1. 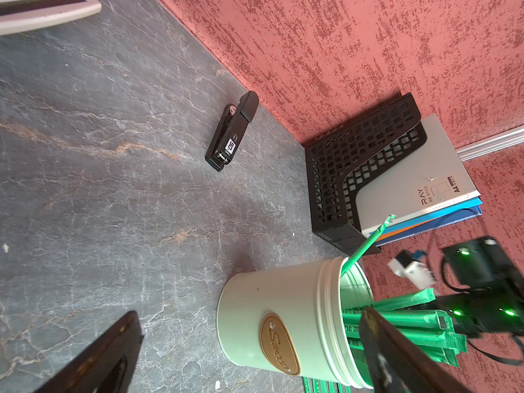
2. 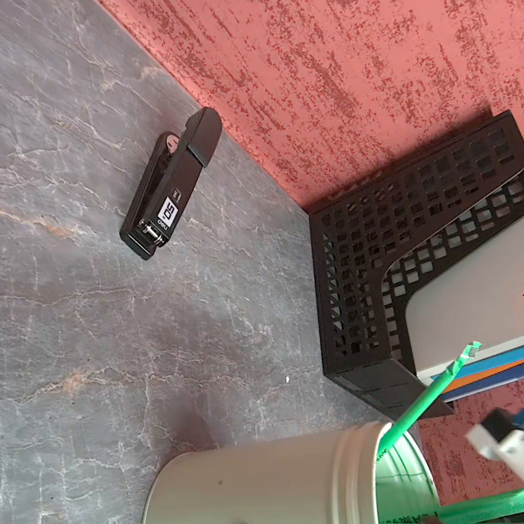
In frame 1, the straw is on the right.
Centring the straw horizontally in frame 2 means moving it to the left.
